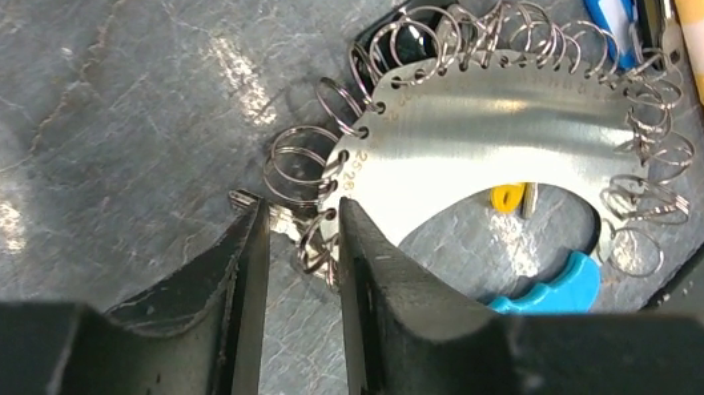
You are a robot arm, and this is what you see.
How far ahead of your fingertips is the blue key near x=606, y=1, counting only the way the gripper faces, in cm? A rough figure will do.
Around 10 centimeters to go.

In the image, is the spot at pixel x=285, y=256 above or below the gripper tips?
The spot at pixel x=285, y=256 appears below the gripper tips in the image.

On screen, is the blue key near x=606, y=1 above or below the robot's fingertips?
The blue key near x=606, y=1 appears above the robot's fingertips in the frame.

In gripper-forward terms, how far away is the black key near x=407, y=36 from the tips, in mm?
I'd say 58 millimeters.

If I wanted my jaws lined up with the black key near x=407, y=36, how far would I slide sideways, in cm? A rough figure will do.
Best guess: 4 centimeters right.

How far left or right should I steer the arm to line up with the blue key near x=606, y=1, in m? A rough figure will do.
Something like 0.13 meters right.

